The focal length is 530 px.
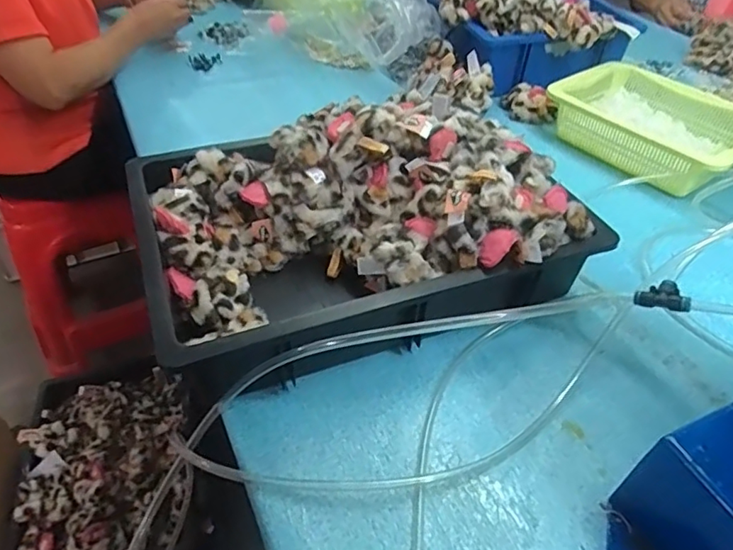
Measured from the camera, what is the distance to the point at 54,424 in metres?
1.027

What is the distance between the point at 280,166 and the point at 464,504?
38.7 cm

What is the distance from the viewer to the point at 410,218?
561 millimetres

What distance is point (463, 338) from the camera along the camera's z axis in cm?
54.5

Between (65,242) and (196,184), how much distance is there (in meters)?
0.725

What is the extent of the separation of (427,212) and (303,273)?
15.7 centimetres

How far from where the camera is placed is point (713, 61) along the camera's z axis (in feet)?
3.580

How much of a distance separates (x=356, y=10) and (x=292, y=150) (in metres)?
0.631

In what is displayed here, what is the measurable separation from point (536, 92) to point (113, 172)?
88.9cm

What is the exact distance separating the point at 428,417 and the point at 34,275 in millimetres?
1067

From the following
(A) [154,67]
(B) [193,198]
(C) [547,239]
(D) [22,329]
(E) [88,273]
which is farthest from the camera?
(E) [88,273]

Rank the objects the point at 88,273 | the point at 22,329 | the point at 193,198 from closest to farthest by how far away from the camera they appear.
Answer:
the point at 193,198, the point at 22,329, the point at 88,273

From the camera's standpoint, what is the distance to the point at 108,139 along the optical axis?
1.072 m

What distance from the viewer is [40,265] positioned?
3.825 feet

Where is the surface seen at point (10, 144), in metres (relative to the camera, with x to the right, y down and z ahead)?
(-0.681, -0.249, 1.013)

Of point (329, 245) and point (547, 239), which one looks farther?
point (329, 245)

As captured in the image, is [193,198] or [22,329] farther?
[22,329]

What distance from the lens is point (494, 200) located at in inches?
18.99

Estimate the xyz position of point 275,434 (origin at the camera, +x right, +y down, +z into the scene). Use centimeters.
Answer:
(-7.9, 13.9, 46.2)

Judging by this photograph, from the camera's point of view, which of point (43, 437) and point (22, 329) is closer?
point (43, 437)

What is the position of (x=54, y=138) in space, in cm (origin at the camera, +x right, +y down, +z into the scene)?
(-60.6, -26.5, 102.9)

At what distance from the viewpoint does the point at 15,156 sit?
3.339ft

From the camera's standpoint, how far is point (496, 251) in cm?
48.4
